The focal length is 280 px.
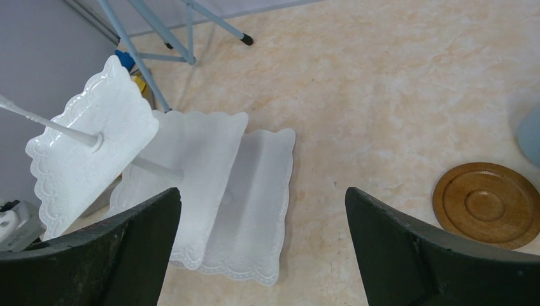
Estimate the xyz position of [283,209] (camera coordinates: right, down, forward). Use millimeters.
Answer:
(21, 84, 426)

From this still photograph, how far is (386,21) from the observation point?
19.76 inches

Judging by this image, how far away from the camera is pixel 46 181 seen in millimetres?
275

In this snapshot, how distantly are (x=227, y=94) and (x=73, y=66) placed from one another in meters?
0.54

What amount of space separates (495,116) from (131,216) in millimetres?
459

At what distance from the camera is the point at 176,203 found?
0.14 metres

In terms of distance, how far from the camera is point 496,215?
32.8 cm

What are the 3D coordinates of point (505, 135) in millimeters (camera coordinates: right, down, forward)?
(312, -26, 360)

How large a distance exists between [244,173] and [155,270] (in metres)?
0.38

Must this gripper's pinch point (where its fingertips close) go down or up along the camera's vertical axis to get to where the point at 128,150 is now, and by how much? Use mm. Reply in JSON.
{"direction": "up", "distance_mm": 24}

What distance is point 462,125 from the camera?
1.264 feet

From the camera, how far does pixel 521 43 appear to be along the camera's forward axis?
0.40 metres

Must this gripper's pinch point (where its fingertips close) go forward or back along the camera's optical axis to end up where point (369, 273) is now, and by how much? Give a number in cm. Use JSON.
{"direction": "back", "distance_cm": 3.4}

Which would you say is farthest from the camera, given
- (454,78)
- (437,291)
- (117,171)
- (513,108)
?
(454,78)

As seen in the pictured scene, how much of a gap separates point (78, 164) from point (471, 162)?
0.47m

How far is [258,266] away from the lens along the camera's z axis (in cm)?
41.1

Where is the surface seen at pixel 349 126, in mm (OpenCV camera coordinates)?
(130, -47, 452)

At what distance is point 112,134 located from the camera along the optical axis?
0.877ft

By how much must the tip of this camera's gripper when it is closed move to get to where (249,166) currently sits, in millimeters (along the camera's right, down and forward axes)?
(-32, -1, 341)

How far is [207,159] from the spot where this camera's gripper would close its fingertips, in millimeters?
224

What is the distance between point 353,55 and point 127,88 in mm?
392

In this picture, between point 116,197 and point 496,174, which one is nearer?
point 496,174

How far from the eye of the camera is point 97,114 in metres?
0.29

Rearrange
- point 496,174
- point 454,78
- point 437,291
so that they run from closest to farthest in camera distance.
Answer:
point 437,291 → point 496,174 → point 454,78

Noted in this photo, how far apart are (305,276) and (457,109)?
32.7cm

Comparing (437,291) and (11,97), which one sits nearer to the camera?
(437,291)

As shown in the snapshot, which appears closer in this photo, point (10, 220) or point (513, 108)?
point (10, 220)
